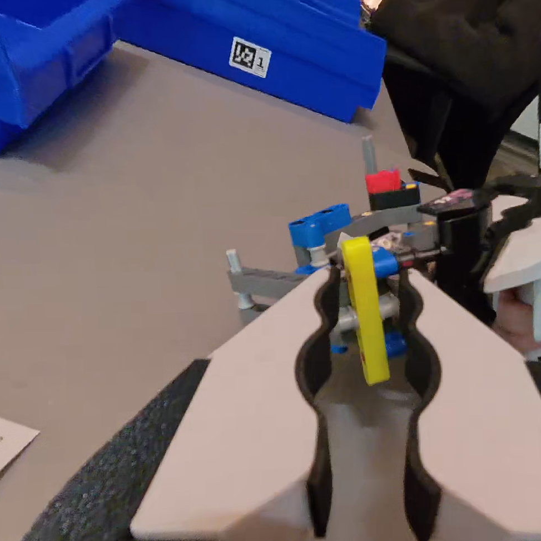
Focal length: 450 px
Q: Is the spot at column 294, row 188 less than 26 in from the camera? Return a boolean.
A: True
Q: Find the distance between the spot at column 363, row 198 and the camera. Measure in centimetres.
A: 37.5 cm.
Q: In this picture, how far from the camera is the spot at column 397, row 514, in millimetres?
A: 170 mm.
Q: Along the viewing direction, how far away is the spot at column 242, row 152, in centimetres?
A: 37.6 cm.
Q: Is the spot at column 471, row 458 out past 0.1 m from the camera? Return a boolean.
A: False
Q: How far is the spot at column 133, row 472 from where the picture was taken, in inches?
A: 3.0 in.
